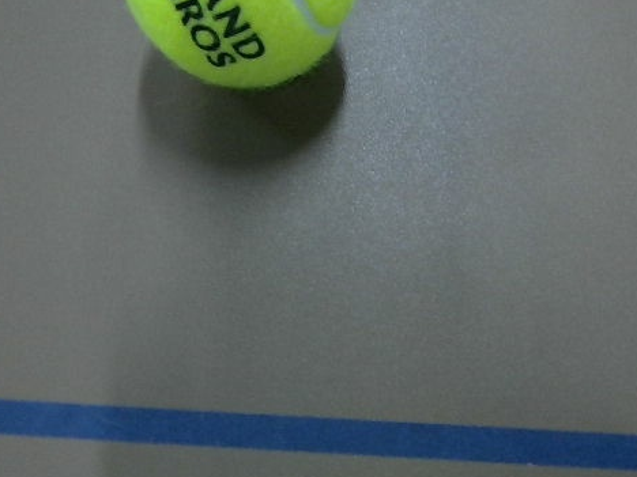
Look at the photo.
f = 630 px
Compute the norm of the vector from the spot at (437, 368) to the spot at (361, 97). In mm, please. 94
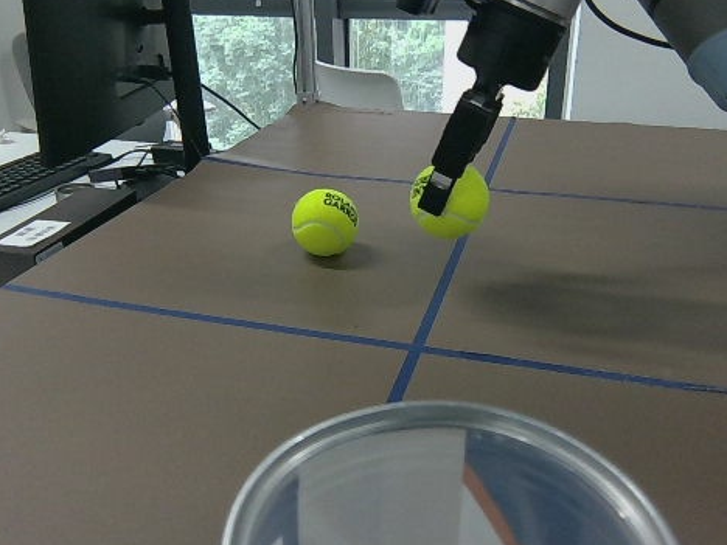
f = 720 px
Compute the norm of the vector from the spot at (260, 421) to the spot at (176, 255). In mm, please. 301
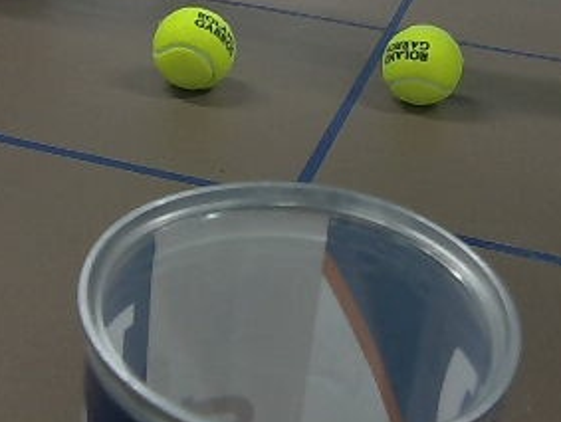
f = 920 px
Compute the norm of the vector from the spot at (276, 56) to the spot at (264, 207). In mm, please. 677
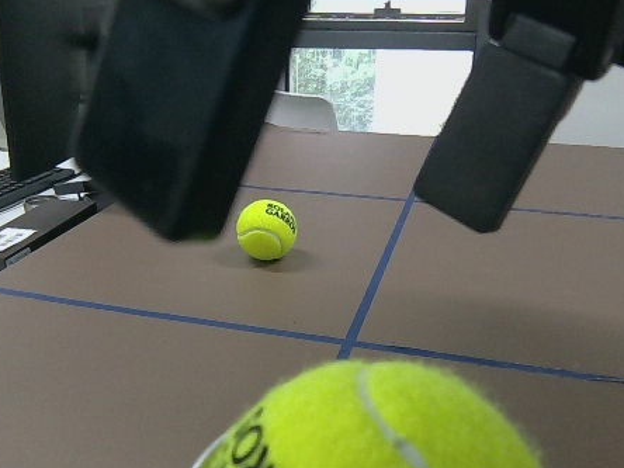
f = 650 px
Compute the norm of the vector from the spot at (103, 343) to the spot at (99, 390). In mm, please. 70
